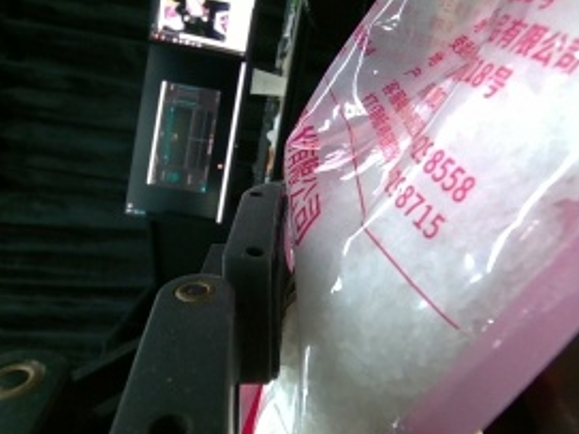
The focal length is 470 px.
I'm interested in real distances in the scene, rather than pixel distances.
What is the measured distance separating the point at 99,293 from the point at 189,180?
2.406 feet

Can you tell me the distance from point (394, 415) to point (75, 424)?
0.147 ft

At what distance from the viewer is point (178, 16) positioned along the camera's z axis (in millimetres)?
1491

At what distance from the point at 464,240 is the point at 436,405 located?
2.3 centimetres

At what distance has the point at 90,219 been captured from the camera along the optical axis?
192.2cm

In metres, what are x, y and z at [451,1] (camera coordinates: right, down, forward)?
(0.036, -0.048, 0.101)

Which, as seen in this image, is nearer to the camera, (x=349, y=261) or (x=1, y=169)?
(x=349, y=261)

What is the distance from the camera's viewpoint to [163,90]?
1554 millimetres

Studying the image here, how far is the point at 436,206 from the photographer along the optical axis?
6.9cm

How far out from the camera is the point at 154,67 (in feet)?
5.058

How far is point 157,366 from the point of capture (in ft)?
0.199

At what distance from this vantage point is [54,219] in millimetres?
1919

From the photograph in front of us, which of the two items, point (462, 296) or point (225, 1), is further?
point (225, 1)

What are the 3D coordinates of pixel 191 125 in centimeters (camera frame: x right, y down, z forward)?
(-32.7, -30.8, 157.7)

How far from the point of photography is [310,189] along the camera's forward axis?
9.7 centimetres

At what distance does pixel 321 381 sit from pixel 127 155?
192.3 cm

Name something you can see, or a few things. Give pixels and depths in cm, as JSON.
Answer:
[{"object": "bag", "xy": [515, 180], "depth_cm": 6.2}]

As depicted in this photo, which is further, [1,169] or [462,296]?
[1,169]
